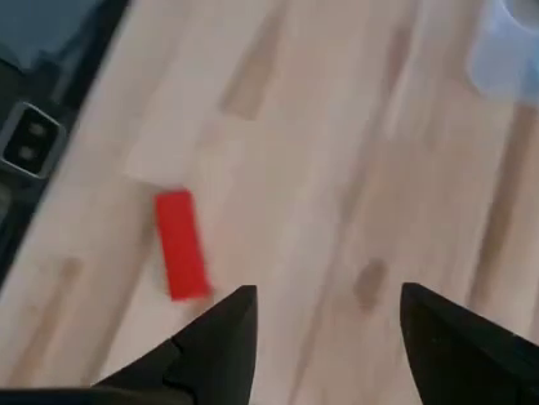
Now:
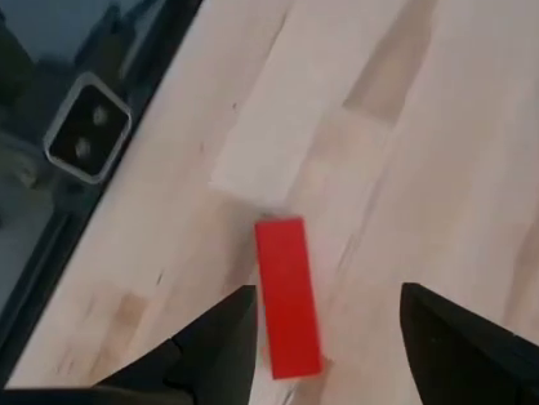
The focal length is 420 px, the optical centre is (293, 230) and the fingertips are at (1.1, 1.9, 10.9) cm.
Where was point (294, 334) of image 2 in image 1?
[186, 270]
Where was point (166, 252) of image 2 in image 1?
[95, 225]
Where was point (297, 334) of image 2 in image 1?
[187, 270]
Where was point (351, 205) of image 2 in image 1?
[225, 179]
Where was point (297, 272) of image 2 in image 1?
[185, 228]
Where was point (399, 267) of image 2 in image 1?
[259, 219]
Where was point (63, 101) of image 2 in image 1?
[8, 118]
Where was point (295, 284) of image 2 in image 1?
[185, 236]
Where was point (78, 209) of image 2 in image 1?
[29, 200]
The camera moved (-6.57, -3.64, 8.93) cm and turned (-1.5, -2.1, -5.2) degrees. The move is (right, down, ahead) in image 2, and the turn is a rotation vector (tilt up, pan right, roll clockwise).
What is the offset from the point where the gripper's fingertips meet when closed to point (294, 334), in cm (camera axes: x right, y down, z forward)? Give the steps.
In image 1: (186, 270)
Lens distortion: small
Without the rotation = (186, 270) rotated by (1.5, 2.1, 5.2) degrees = (200, 250)
Disparity in x = 200 − 294 = -94 px
Pixels from centre = 200 − 293 = -93 px
Depth = (focal length × move right − pixels from centre × move ahead) ÷ disparity = (420 × (-6.57) − (-93) × 8.93) ÷ (-94) = (-2759.4 − (-830.49)) ÷ (-94) = -1928.91 ÷ (-94) = 20.5 cm
Right of the camera = (x − centre x) × depth ÷ focal length = (294 − 293) × 20.5 ÷ 420 = 0.0 cm
Down from the camera = (y − centre y) × depth ÷ focal length = (334 − 230) × 20.5 ÷ 420 = 5.1 cm
Offset = (right, down, depth) − fingertips = (0.0, 5.1, 20.5) − (1.1, 1.9, 10.9) = (-1.1, 3.2, 9.6) cm
Between the fingers? no
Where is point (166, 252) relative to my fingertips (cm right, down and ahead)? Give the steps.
In image 1: (95, 225)
Lens distortion: small
Without the rotation = (95, 225) rotated by (1.5, 2.1, 5.2) degrees = (115, 197)
Disparity in y = 197 − 252 = -55 px
Pixels from centre = 197 − 230 = -33 px
Depth = (focal length × move down − pixels from centre × move ahead) ÷ disparity = (420 × (-3.64) − (-33) × 8.93) ÷ (-55) = (-1528.8 − (-294.69)) ÷ (-55) = -1234.11 ÷ (-55) = 22.4 cm
Right of the camera = (x − centre x) × depth ÷ focal length = (166 − 293) × 22.4 ÷ 420 = -6.8 cm
Down from the camera = (y − centre y) × depth ÷ focal length = (252 − 230) × 22.4 ÷ 420 = 1.2 cm
Offset = (right, down, depth) − fingertips = (-6.8, 1.2, 22.4) − (1.1, 1.9, 10.9) = (-7.9, -0.7, 11.5) cm
Between the fingers? no
